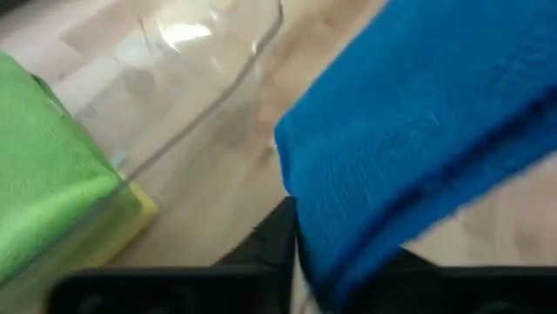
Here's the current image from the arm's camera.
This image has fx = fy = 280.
1. The spot at pixel (83, 20) from the spot at pixel (273, 256), distance? Report lengths in cm.
about 32.3cm
2. Of the two, the spot at pixel (16, 197) and the spot at pixel (366, 219), which is closest to the camera?
the spot at pixel (366, 219)
3. The spot at pixel (16, 197) is how far from the spot at pixel (113, 85)? Report lengths in cm.
about 13.6cm
